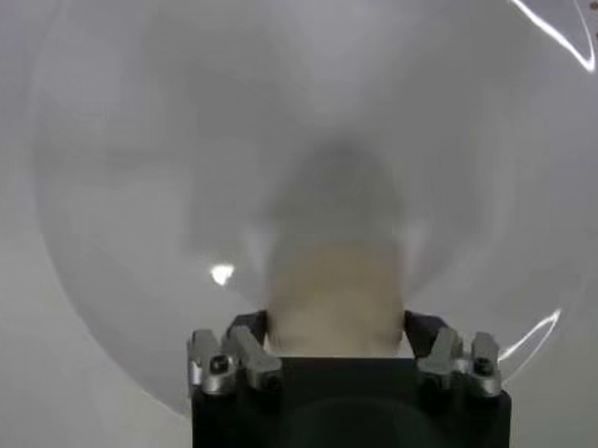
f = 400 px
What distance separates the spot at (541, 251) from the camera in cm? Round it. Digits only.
24

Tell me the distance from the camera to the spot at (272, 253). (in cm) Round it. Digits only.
24

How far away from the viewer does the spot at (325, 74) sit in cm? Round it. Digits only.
23

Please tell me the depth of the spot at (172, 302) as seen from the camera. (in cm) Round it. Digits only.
24

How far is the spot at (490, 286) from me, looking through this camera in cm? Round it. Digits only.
25

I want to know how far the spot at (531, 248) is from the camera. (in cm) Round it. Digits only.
24

